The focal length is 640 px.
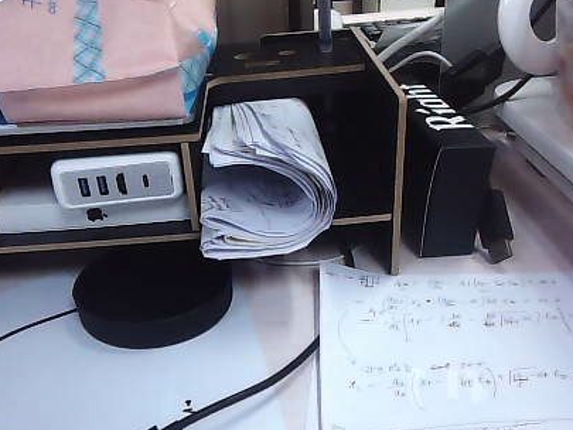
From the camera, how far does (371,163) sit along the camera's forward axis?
0.46 metres

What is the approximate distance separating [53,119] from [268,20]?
26.3 centimetres

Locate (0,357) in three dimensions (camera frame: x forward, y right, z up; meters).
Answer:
(0.364, -0.166, -0.083)

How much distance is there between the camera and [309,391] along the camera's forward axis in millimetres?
331

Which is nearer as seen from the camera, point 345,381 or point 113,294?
point 345,381

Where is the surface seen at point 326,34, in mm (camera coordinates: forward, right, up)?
(508, 30, 140)

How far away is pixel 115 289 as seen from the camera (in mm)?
393

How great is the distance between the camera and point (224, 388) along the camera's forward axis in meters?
0.34

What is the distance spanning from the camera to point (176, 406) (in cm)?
32.4

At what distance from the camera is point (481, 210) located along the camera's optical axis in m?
0.43

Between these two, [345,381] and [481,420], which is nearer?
[481,420]

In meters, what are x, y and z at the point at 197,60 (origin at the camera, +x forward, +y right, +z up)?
(0.385, -0.053, 0.092)

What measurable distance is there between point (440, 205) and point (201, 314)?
0.556ft

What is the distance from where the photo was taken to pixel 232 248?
1.212 feet

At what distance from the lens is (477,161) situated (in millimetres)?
410

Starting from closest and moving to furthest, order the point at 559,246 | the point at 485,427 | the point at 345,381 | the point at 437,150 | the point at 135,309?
the point at 485,427
the point at 345,381
the point at 135,309
the point at 437,150
the point at 559,246

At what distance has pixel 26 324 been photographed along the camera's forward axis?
1.286 feet

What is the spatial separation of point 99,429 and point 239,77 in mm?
265

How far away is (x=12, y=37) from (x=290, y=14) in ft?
0.93

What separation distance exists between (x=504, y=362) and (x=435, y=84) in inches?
13.31

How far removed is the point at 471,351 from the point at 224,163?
0.17m

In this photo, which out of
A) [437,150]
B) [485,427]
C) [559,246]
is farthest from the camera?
[559,246]
